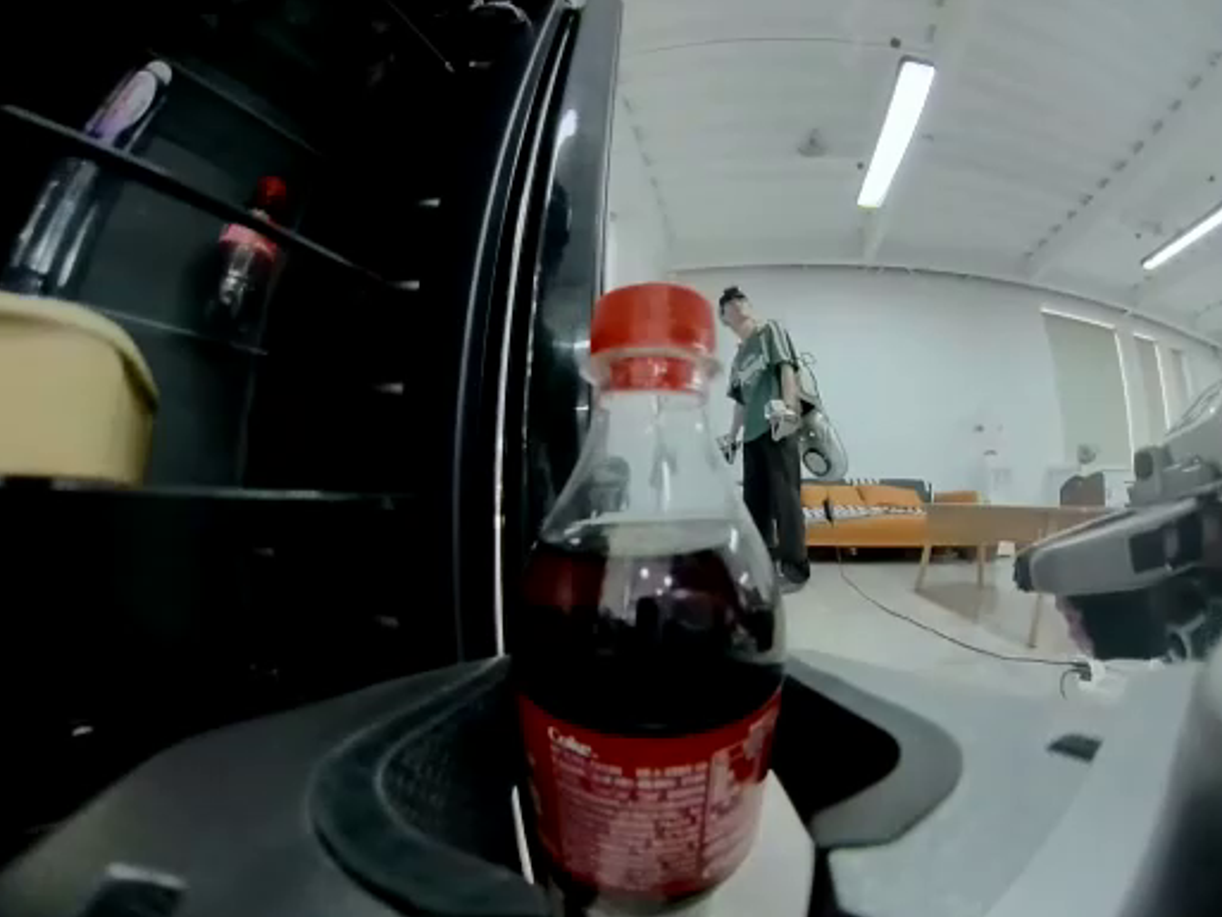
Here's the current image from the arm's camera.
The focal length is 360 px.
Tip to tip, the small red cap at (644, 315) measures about 36 mm.
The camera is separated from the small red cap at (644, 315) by 99 mm.
